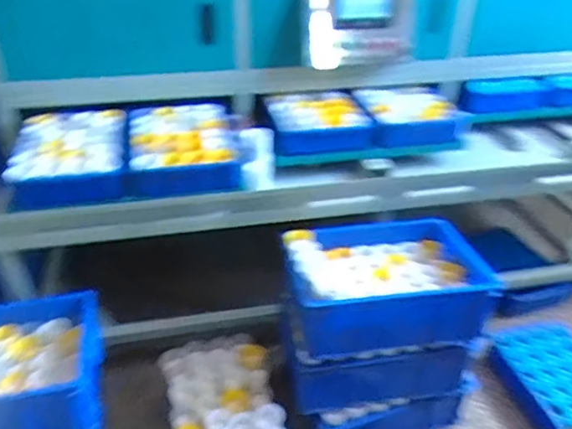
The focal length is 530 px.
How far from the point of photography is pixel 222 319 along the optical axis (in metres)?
1.635

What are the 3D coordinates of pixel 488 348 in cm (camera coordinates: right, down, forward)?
(62.1, 41.0, 164.3)

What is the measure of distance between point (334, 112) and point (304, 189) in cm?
31.0

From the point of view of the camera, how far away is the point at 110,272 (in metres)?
1.809

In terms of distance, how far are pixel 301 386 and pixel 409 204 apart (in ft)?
2.091

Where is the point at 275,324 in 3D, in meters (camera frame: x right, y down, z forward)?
(-0.034, 0.343, 1.647)

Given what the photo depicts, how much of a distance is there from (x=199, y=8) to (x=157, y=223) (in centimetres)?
66.9

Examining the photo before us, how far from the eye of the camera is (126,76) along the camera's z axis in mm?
1720

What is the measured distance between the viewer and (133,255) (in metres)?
1.759

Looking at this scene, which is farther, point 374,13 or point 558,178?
point 374,13

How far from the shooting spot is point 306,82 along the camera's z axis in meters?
1.795

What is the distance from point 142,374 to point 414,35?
1467mm

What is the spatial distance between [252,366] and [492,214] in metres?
1.158

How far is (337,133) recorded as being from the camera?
1616 millimetres

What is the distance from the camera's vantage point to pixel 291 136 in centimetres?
160.8

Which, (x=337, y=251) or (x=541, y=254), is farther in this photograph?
(x=541, y=254)

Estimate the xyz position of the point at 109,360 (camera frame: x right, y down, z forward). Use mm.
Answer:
(-535, 442, 1586)

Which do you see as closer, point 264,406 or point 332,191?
point 264,406

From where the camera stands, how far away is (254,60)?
1.720 meters

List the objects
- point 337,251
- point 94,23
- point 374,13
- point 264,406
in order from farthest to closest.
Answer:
point 374,13 > point 94,23 > point 337,251 > point 264,406

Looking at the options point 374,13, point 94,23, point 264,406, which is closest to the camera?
point 264,406

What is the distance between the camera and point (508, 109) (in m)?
2.074

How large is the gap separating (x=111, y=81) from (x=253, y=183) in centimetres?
64.7
